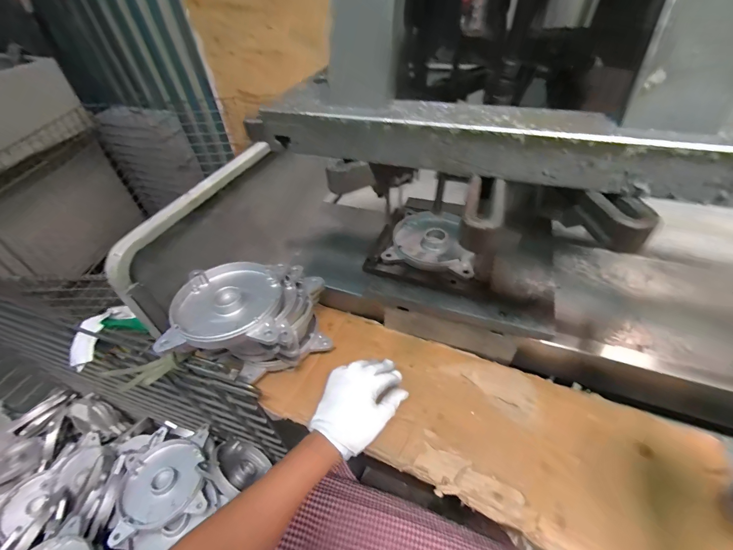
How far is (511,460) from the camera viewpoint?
42.1cm

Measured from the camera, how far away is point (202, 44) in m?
1.392

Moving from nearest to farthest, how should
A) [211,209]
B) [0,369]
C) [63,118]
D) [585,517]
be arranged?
[585,517] < [211,209] < [0,369] < [63,118]

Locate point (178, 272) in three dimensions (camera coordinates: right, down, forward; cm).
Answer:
(-31.4, -0.4, 55.1)

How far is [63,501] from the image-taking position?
668mm

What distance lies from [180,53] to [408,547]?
2.266 m

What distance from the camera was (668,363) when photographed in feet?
1.469

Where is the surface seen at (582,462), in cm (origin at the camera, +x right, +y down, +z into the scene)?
(26.8, 23.3, 41.2)

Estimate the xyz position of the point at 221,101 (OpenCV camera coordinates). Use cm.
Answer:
(-69.2, -82.7, 157.4)

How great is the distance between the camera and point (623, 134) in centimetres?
23.0

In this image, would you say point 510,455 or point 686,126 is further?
point 510,455

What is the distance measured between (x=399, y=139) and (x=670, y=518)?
19.86 inches

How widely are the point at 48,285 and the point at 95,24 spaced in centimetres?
151.0

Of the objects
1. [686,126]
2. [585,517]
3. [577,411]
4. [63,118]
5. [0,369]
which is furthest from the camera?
[63,118]

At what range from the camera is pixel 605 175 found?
0.243m

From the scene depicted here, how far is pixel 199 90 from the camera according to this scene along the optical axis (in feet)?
5.936

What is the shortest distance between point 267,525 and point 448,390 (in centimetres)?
28.3

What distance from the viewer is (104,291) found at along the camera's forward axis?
4.313 ft

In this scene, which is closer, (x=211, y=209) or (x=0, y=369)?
(x=211, y=209)

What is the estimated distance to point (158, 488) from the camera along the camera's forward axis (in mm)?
575

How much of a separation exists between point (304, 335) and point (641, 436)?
19.05 inches

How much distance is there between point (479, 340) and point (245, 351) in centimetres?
35.1

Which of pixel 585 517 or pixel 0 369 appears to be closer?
pixel 585 517
